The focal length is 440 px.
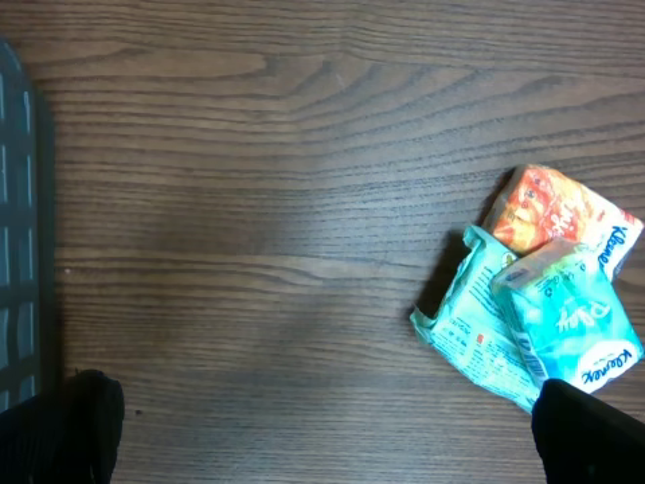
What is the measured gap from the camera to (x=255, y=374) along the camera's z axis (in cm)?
26.7

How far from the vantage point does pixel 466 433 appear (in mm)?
273

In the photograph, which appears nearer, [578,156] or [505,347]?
[505,347]

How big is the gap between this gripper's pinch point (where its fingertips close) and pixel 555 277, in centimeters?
17.3

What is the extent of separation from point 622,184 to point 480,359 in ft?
0.493

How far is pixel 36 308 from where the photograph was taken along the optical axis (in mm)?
218

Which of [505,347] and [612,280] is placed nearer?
[505,347]

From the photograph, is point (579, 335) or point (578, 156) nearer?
point (579, 335)

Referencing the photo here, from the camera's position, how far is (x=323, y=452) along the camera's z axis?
269 mm

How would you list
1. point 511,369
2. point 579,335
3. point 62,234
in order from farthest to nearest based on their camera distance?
point 62,234
point 511,369
point 579,335

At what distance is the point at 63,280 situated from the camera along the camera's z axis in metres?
0.262

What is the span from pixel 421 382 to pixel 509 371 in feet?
0.178

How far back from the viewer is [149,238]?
0.867 ft

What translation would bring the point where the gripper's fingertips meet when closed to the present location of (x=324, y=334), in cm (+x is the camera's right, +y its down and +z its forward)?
(0.2, 2.3, 17.3)

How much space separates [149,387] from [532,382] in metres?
0.225

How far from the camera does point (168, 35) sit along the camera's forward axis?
265 mm

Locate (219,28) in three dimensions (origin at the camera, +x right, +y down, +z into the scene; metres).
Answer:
(-0.063, -0.130, 0.266)

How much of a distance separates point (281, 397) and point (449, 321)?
0.367 ft

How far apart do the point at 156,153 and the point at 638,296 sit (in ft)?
1.040

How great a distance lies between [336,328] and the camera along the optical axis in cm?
26.9

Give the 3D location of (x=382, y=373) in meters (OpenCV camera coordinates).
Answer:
(0.037, 0.081, 0.270)

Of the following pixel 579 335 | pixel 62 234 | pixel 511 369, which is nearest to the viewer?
pixel 579 335

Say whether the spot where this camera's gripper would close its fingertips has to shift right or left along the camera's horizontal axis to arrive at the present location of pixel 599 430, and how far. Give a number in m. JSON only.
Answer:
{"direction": "right", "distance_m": 0.048}

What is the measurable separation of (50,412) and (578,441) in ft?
0.313

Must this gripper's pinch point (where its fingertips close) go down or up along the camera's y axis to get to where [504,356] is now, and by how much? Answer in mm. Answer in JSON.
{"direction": "down", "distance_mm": 30}

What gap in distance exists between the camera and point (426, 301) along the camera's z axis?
271mm

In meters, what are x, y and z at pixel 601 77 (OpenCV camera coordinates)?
(0.178, -0.105, 0.276)
